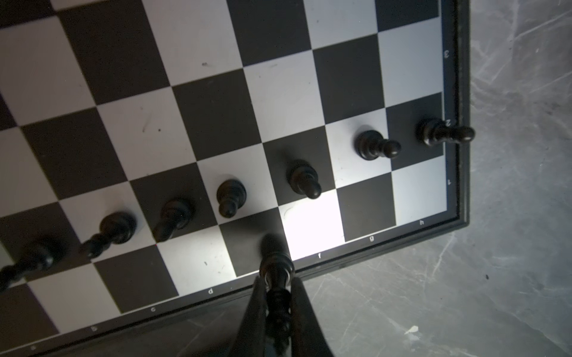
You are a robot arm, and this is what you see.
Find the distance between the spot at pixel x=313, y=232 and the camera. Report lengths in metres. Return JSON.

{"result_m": 0.124}

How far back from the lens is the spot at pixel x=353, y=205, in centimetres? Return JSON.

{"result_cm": 12.3}

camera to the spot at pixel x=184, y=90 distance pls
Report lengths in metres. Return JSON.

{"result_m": 0.098}

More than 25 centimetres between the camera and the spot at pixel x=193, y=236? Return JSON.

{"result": false}

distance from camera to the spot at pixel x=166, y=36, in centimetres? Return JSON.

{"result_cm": 9.2}

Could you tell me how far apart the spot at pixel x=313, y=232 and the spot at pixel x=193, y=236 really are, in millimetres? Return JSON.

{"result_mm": 71}

